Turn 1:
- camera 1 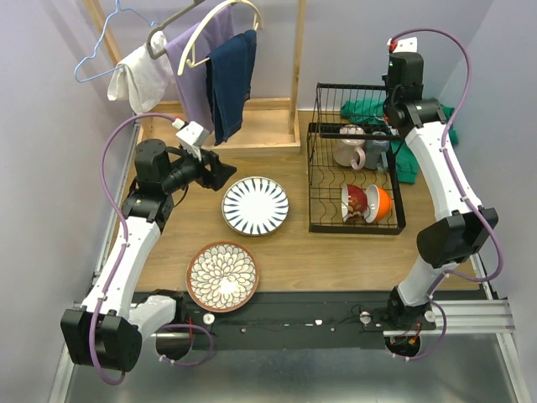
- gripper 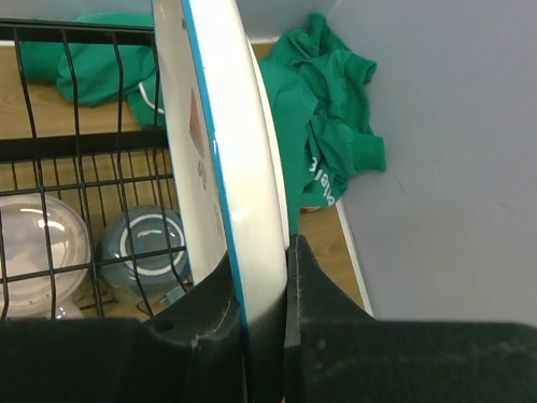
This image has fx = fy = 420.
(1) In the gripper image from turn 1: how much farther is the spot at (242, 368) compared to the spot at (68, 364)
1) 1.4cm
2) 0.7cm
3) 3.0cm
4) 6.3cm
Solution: 4)
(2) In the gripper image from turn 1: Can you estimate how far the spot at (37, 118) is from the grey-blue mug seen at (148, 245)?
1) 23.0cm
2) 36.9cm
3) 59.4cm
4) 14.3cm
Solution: 1)
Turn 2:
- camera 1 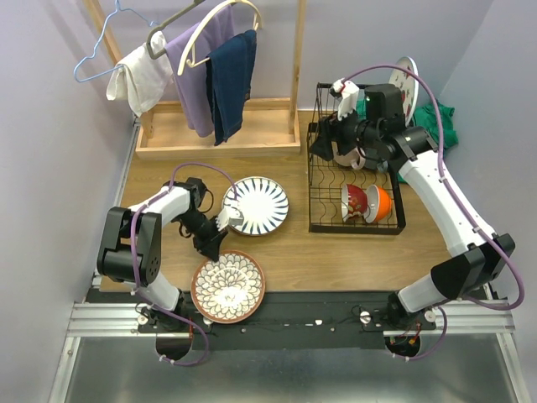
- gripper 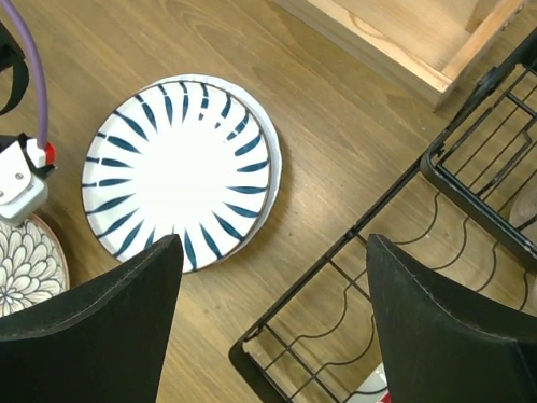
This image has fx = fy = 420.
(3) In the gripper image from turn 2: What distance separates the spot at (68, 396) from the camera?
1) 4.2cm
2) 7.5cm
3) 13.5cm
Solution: 2)
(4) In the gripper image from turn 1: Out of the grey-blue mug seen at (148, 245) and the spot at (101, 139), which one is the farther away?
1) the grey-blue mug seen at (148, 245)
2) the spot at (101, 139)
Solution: 2)
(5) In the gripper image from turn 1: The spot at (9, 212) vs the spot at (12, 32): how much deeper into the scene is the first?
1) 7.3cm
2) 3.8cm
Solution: 1)
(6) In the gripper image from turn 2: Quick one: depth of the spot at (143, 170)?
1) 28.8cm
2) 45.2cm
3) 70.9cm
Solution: 2)
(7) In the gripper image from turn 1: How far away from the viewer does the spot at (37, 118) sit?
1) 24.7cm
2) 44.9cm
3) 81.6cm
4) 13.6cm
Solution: 2)
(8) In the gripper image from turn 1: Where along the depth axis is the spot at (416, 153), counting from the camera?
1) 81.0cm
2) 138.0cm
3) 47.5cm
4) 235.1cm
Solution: 3)
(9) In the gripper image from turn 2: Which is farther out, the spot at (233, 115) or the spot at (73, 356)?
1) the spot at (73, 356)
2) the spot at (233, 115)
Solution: 2)
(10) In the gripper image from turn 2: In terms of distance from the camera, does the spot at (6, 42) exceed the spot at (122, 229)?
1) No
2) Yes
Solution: 1)
